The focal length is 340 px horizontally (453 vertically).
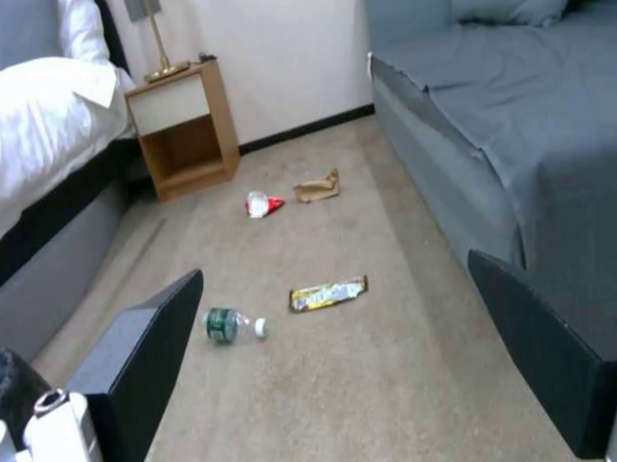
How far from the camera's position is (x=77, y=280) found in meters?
1.194

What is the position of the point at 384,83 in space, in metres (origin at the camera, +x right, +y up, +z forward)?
(0.285, 0.416, 1.259)

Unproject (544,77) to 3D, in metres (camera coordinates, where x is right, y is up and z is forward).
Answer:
(0.474, 0.232, 0.669)

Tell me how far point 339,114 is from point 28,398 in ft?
5.621

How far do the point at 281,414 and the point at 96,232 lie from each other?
112.3 cm

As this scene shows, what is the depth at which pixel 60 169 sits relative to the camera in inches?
45.46

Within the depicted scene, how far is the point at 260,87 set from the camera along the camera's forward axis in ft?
6.191

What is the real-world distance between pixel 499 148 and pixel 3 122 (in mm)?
1293

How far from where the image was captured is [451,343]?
0.663m

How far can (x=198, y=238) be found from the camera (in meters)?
1.325

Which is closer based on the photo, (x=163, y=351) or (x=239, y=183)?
(x=163, y=351)

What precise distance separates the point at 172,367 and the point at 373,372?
62.0 centimetres

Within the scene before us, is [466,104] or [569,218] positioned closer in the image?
[569,218]

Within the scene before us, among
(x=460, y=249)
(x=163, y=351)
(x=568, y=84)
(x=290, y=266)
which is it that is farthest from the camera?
(x=290, y=266)

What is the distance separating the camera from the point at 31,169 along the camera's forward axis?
3.354 ft

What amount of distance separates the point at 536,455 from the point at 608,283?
216 mm

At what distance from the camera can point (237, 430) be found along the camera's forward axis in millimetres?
645

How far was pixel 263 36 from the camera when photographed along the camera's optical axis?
1.800 metres

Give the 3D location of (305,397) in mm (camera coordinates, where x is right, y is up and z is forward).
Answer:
(-6, -245, 661)

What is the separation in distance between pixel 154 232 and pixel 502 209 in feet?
4.515

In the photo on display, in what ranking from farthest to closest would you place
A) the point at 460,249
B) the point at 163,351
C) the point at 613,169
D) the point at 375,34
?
the point at 375,34
the point at 460,249
the point at 613,169
the point at 163,351

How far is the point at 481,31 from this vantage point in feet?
3.926

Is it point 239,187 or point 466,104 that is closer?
point 466,104
